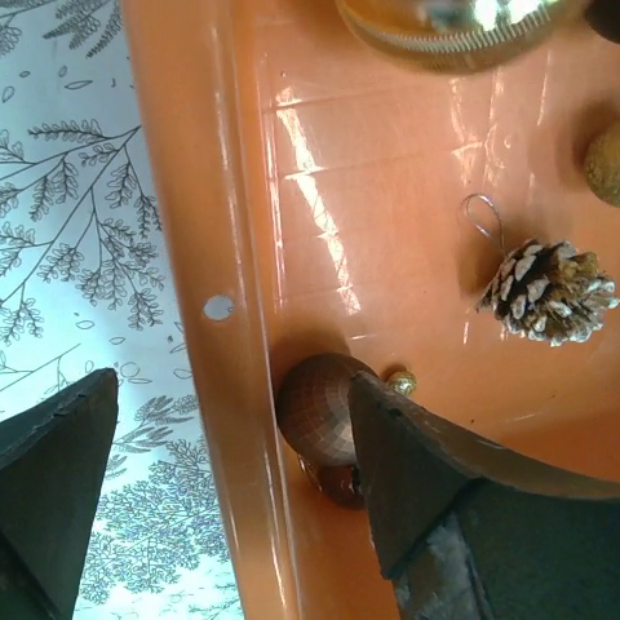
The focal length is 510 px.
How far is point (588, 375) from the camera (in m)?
0.278
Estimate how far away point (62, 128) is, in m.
0.177
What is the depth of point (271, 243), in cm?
20.9
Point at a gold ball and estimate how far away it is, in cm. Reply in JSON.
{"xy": [618, 151], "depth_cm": 19.3}
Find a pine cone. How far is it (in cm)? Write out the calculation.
Location: (549, 293)
Edge pixels: (506, 259), (600, 327)
Apparent size = √((600 - 506)² + (327 - 259)²) = 116 px
Real size ≈ 4.6 cm
Distance from the camera = focal length × real size / apparent size = 510 × 4.6 / 116 = 20.2 cm
